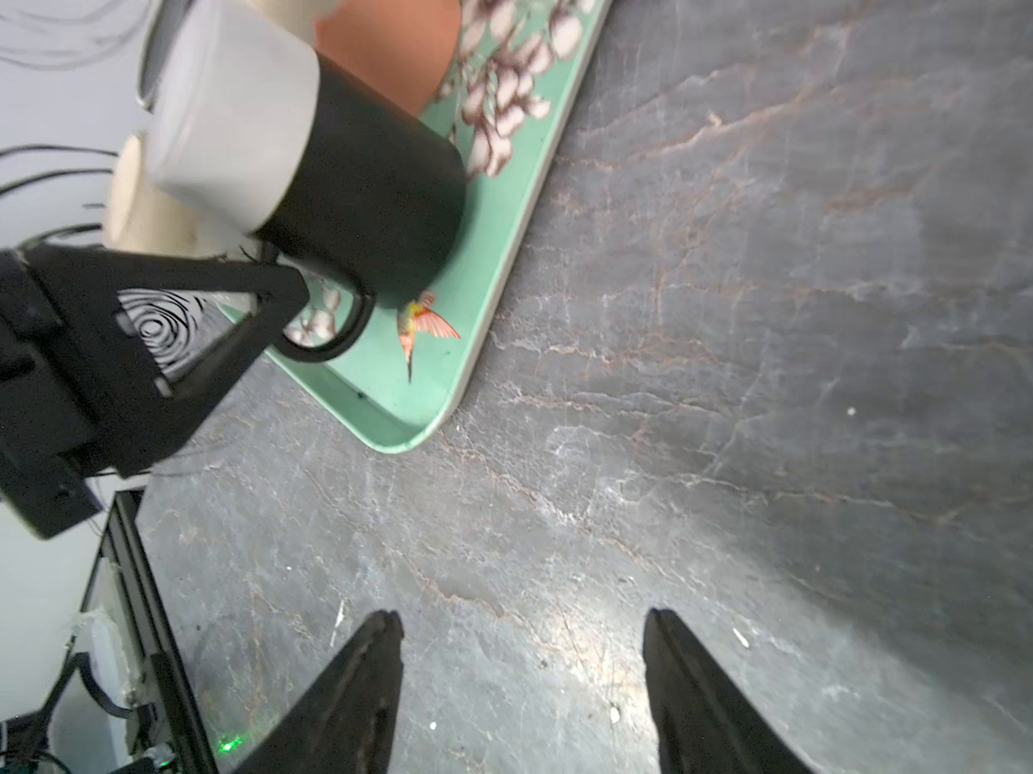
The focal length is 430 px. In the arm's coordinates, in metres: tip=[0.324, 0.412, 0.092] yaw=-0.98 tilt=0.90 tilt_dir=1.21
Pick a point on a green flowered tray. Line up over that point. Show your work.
Green flowered tray: at (525, 41)
Spot straight below the gripper: (640, 578)
Gap right in the picture ≈ -0.036 m
Gap up in the picture ≈ 0.229 m
Picture right, in the arm's axes = (cos(yaw), sin(yaw)) = (cos(-0.98), sin(-0.98)) = (0.557, -0.830)
Picture up, in the arm's axes = (-sin(yaw), cos(yaw)) = (0.830, 0.557)
Move = gap right · picture right + gap up · picture up = -0.036 · (0.557, -0.830) + 0.229 · (0.830, 0.557) = (0.170, 0.157) m
Target = tip + move = (0.324, 0.412) + (0.170, 0.157) = (0.494, 0.569) m
Length of the move = √(0.170² + 0.157²) = 0.231 m
Lined up before moving (within 0.02 m)? 0.231 ≥ 0.02, so no
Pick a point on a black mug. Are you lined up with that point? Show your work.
Black mug: at (279, 146)
Spot straight below the gripper: (640, 578)
Gap right in the picture ≈ -0.086 m
Gap up in the picture ≈ 0.142 m
Picture right, in the arm's axes = (cos(yaw), sin(yaw)) = (cos(-0.98), sin(-0.98)) = (0.557, -0.830)
Picture up, in the arm's axes = (-sin(yaw), cos(yaw)) = (0.830, 0.557)
Move = gap right · picture right + gap up · picture up = -0.086 · (0.557, -0.830) + 0.142 · (0.830, 0.557) = (0.070, 0.150) m
Target = tip + move = (0.324, 0.412) + (0.070, 0.150) = (0.394, 0.562) m
Length of the move = √(0.070² + 0.150²) = 0.166 m
Lined up (within 0.02 m)? 0.166 ≥ 0.02, so no
